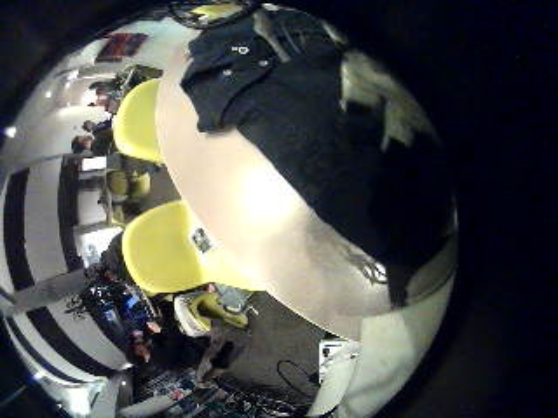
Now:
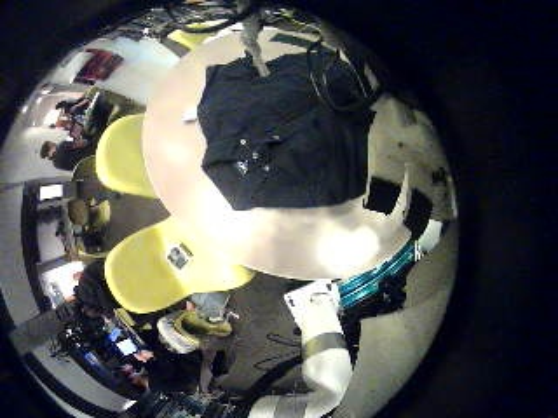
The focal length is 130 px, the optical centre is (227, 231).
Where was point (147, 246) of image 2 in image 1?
[170, 222]
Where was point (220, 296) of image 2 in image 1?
[242, 292]
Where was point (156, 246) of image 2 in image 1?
[180, 223]
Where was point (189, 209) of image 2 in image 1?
[193, 173]
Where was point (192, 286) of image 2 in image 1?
[212, 274]
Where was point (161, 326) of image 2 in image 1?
[177, 304]
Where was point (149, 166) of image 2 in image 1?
[159, 120]
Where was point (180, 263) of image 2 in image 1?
[204, 246]
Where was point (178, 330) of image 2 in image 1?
[193, 311]
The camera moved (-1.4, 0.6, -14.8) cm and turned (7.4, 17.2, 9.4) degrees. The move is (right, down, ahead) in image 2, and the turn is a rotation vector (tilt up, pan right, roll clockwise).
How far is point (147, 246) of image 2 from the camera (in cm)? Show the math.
Match in image 1: (170, 222)
Lens distortion: too large to triangulate
Depth by eye ≈ 69.3 cm
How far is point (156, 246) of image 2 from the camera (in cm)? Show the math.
Match in image 1: (180, 223)
Lens distortion: too large to triangulate
Depth by eye ≈ 74.1 cm
